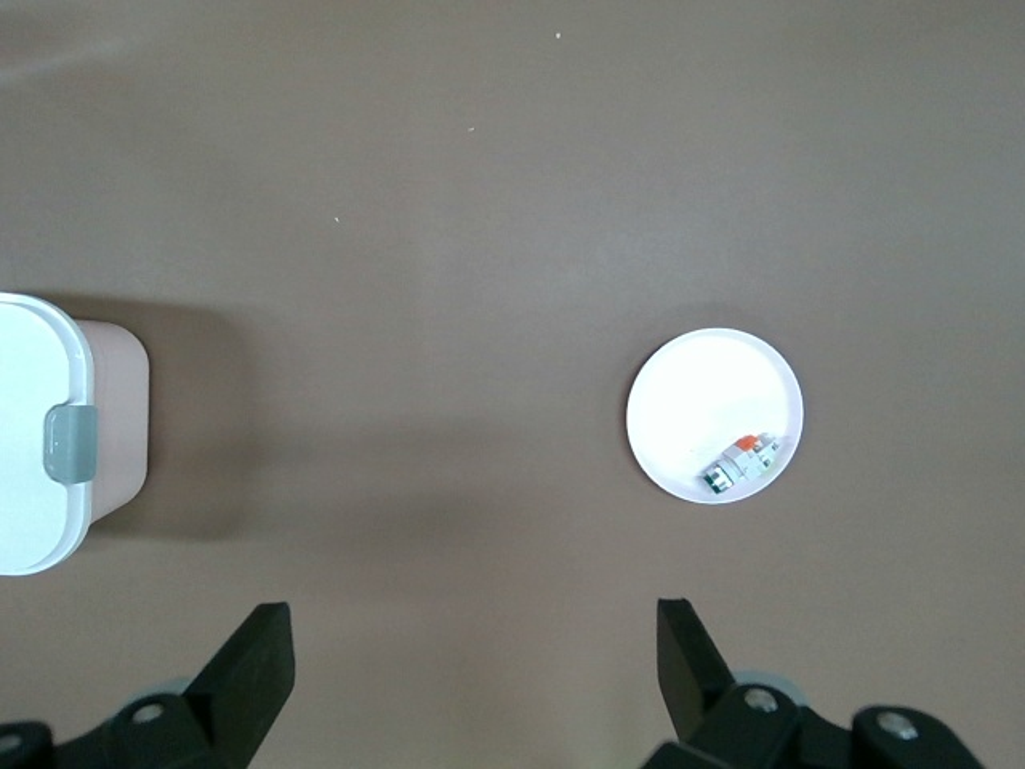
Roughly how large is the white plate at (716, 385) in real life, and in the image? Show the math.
Physical size ~ 18.3 cm
Edges: (627, 416), (803, 416)
Size in pixels = 803 - 627 = 176 px
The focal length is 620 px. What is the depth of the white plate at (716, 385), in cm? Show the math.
Distance = focal length * physical size / size in pixels = 620 * 18.3 / 176 = 64.5 cm
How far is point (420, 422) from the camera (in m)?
0.66
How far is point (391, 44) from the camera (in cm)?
62.9
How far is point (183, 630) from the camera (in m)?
0.69
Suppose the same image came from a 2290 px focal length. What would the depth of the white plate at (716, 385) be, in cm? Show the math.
Distance = focal length * physical size / size in pixels = 2290 * 18.3 / 176 = 238.1 cm
